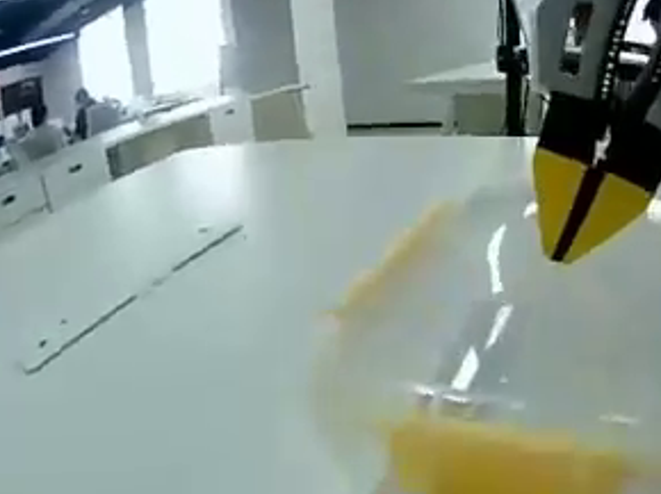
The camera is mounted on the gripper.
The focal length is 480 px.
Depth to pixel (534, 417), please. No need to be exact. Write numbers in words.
Twenty centimetres.
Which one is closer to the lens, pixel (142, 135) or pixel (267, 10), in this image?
Pixel (142, 135).
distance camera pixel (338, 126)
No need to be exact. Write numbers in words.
Four hundred eighty centimetres.
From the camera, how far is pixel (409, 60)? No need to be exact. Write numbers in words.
Four hundred sixty-seven centimetres.
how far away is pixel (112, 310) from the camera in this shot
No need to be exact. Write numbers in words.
Forty-one centimetres.
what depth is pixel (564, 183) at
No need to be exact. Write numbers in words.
Sixteen centimetres.
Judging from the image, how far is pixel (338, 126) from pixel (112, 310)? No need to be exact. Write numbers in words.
Four hundred fifty-eight centimetres.
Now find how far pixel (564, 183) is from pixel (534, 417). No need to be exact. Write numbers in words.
Eleven centimetres.
